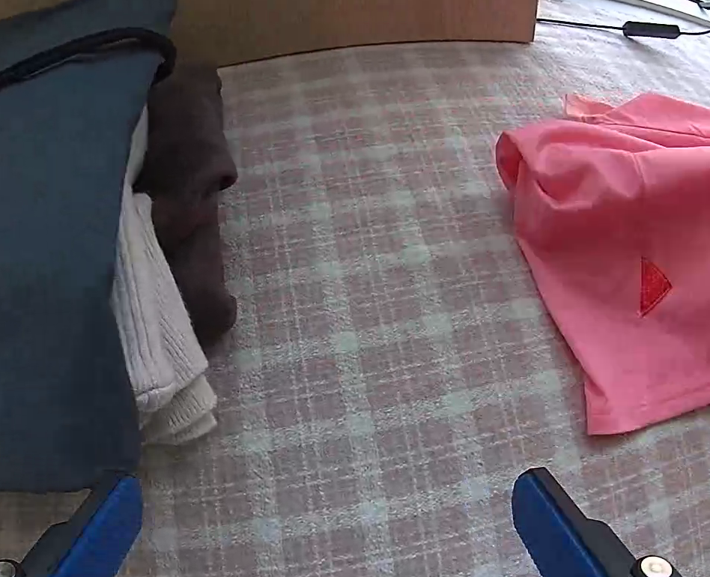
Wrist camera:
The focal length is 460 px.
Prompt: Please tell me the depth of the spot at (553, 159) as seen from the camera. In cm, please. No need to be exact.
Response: That's 21cm.

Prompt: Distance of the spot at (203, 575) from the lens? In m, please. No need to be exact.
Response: It's roughly 0.16m from the lens.

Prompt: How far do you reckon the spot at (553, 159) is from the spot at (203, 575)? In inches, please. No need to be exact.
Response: Roughly 10in.

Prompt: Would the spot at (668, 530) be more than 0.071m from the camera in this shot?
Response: Yes.

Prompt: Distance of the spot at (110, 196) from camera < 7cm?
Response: No.

